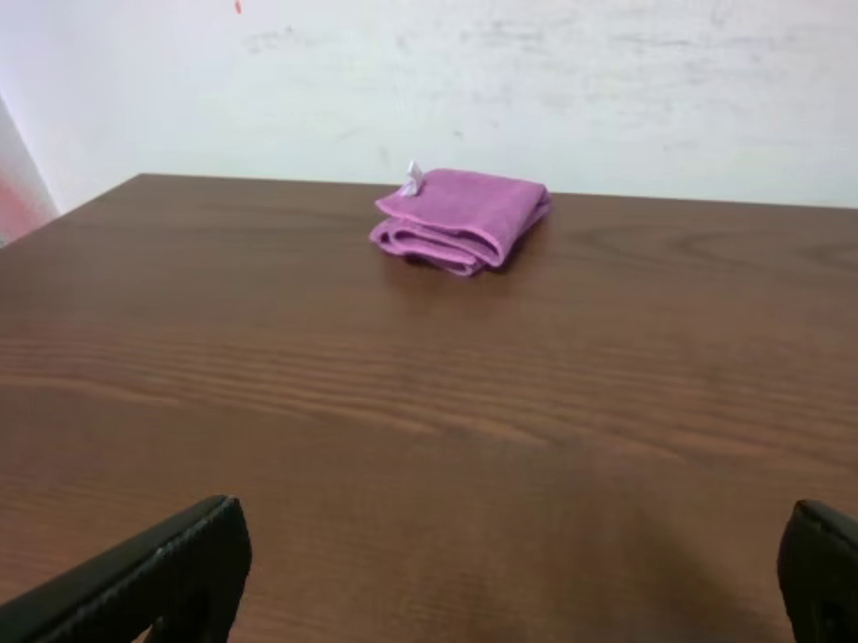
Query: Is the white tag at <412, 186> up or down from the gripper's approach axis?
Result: down
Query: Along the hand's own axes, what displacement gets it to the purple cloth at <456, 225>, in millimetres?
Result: 42 mm to the left, 59 mm down, 369 mm forward
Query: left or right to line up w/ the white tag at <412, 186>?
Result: left
